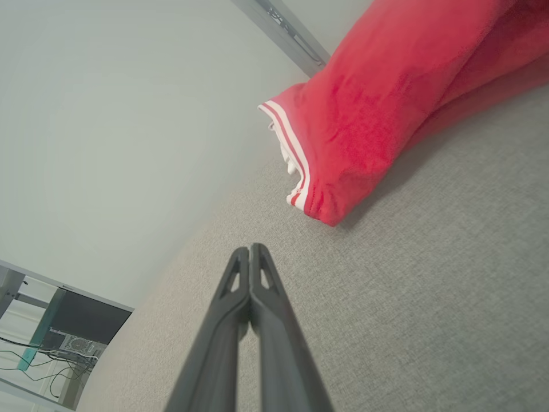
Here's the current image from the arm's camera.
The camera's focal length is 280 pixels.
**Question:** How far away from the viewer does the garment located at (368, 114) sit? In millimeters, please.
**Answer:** 194

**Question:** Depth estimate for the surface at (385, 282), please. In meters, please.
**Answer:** 0.175

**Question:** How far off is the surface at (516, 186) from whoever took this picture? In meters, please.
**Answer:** 0.148

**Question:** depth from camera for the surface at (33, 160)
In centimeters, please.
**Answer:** 60.3

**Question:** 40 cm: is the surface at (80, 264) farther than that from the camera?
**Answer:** Yes

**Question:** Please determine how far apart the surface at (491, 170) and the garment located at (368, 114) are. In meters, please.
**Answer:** 0.076

